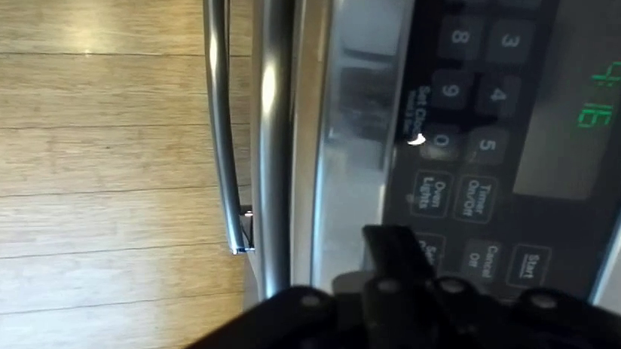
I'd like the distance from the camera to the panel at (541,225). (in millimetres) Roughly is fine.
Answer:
~222 mm
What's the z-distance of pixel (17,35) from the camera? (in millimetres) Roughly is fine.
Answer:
~955 mm
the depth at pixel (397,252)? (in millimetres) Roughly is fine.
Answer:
~146 mm
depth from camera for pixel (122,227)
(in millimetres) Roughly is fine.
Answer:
~1153 mm
